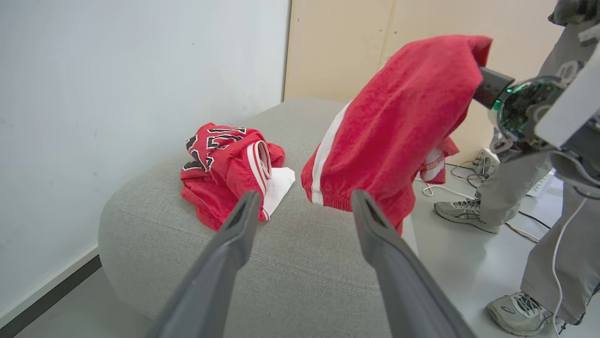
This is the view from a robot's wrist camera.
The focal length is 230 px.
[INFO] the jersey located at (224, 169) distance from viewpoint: 0.331m
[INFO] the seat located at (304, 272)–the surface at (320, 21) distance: 1.335m
